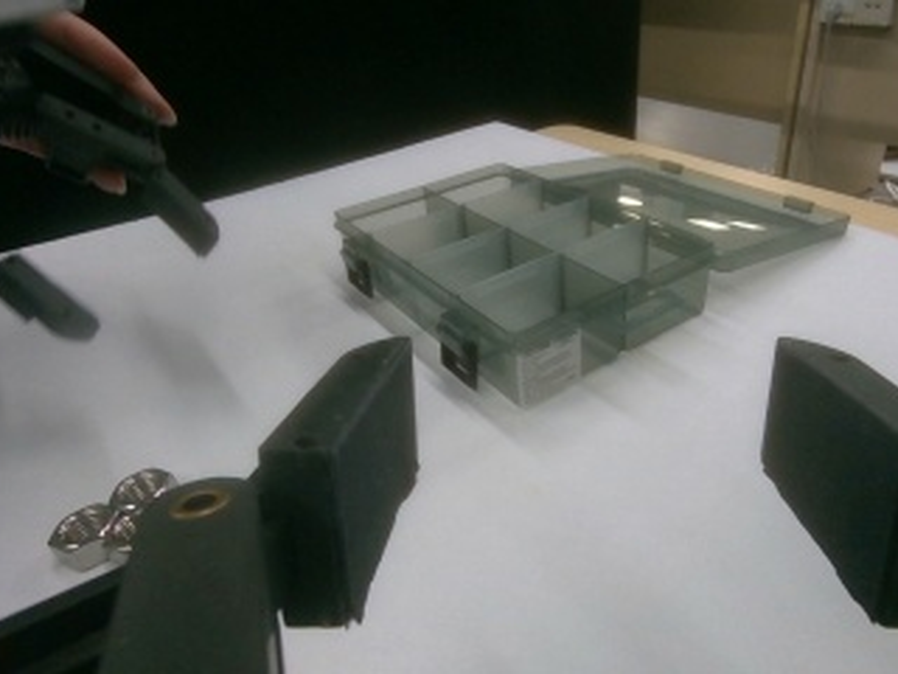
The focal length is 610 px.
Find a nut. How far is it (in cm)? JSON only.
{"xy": [77, 537], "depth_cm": 21.8}
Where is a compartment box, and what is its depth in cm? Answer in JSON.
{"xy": [545, 262], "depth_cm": 30.6}
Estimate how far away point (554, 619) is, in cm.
19.4
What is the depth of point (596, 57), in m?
1.218
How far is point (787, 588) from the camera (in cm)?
19.7
